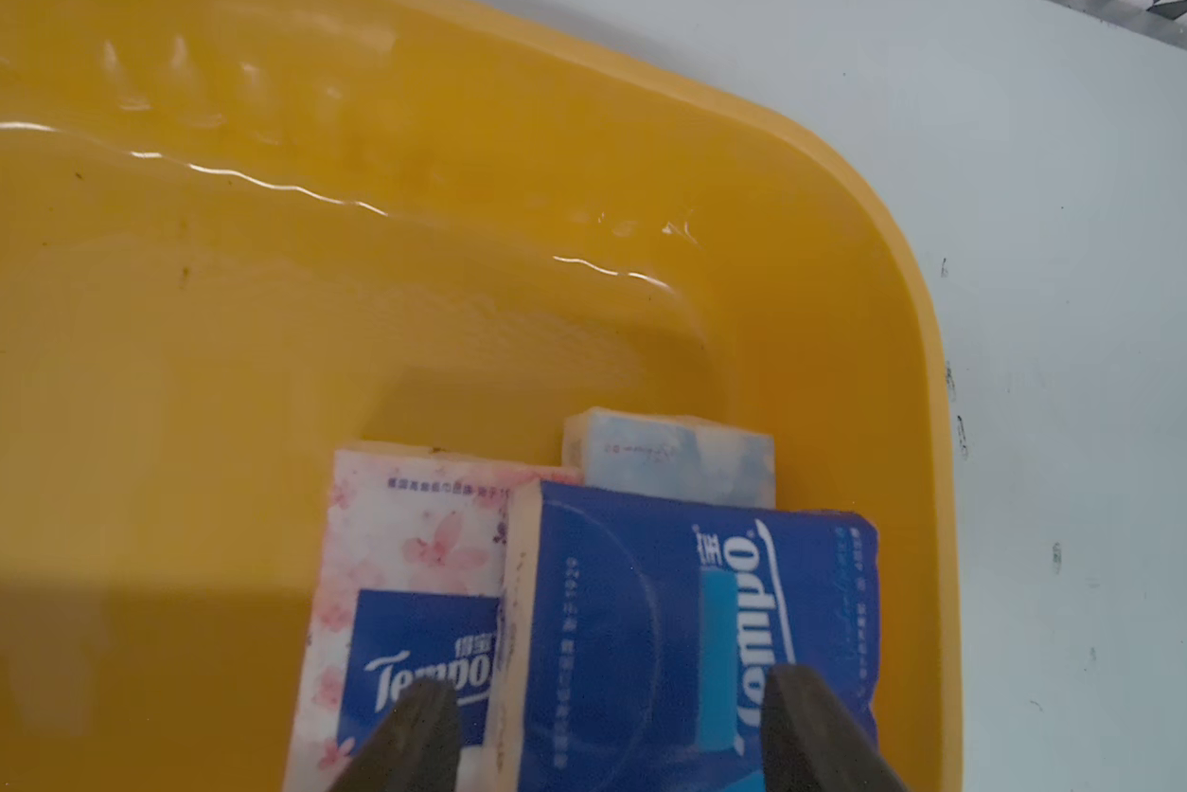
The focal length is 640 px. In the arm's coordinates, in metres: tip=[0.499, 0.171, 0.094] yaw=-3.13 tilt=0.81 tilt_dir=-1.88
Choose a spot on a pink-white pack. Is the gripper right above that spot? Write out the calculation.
Pink-white pack: pixel (403, 571)
Going straight down, the gripper lands at: (538, 661)
Gap right in the picture ≈ -0.023 m
Gap up in the picture ≈ 0.013 m
Picture right, in the arm's axes = (cos(yaw), sin(yaw)) = (cos(-3.13), sin(-3.13)) = (-1.000, -0.012)
Picture up, in the arm's axes = (-sin(yaw), cos(yaw)) = (0.012, -1.000)
Move = gap right · picture right + gap up · picture up = -0.023 · (-1.000, -0.012) + 0.013 · (0.012, -1.000) = (0.023, -0.013) m
New position = tip + move = (0.499, 0.171) + (0.023, -0.013) = (0.522, 0.158) m
Distance to move = √(0.023² + (-0.013)²) = 0.026 m
Lined up (within 0.02 m)? 0.026 ≥ 0.02, so no
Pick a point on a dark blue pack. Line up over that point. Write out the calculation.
Dark blue pack: pixel (630, 600)
Going straight down, the gripper lands at: (538, 661)
Gap right in the picture ≈ 0.018 m
Gap up in the picture ≈ 0.010 m
Picture right, in the arm's axes = (cos(yaw), sin(yaw)) = (cos(-3.13), sin(-3.13)) = (-1.000, -0.012)
Picture up, in the arm's axes = (-sin(yaw), cos(yaw)) = (0.012, -1.000)
Move = gap right · picture right + gap up · picture up = 0.018 · (-1.000, -0.012) + 0.010 · (0.012, -1.000) = (-0.018, -0.010) m
New position = tip + move = (0.499, 0.171) + (-0.018, -0.010) = (0.481, 0.161) m
Distance to move = √((-0.018)² + (-0.010)²) = 0.021 m
Lined up before moving (within 0.02 m)? 0.021 ≥ 0.02, so no
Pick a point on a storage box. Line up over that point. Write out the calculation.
Storage box: pixel (10, 344)
Going straight down, the gripper lands at: (538, 661)
Gap right in the picture ≈ -0.109 m
Gap up in the picture ≈ 0.057 m
Picture right, in the arm's axes = (cos(yaw), sin(yaw)) = (cos(-3.13), sin(-3.13)) = (-1.000, -0.012)
Picture up, in the arm's axes = (-sin(yaw), cos(yaw)) = (0.012, -1.000)
Move = gap right · picture right + gap up · picture up = -0.109 · (-1.000, -0.012) + 0.057 · (0.012, -1.000) = (0.110, -0.056) m
New position = tip + move = (0.499, 0.171) + (0.110, -0.056) = (0.609, 0.115) m
Distance to move = √(0.110² + (-0.056)²) = 0.123 m
Lined up before moving (within 0.02 m)? 0.123 ≥ 0.02, so no
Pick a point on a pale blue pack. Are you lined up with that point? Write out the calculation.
Pale blue pack: pixel (673, 458)
Going straight down, the gripper lands at: (538, 661)
Gap right in the picture ≈ 0.041 m
Gap up in the picture ≈ 0.038 m
Picture right, in the arm's axes = (cos(yaw), sin(yaw)) = (cos(-3.13), sin(-3.13)) = (-1.000, -0.012)
Picture up, in the arm's axes = (-sin(yaw), cos(yaw)) = (0.012, -1.000)
Move = gap right · picture right + gap up · picture up = 0.041 · (-1.000, -0.012) + 0.038 · (0.012, -1.000) = (-0.041, -0.038) m
New position = tip + move = (0.499, 0.171) + (-0.041, -0.038) = (0.458, 0.133) m
Distance to move = √((-0.041)² + (-0.038)²) = 0.056 m
Lined up (within 0.02 m)? 0.056 ≥ 0.02, so no
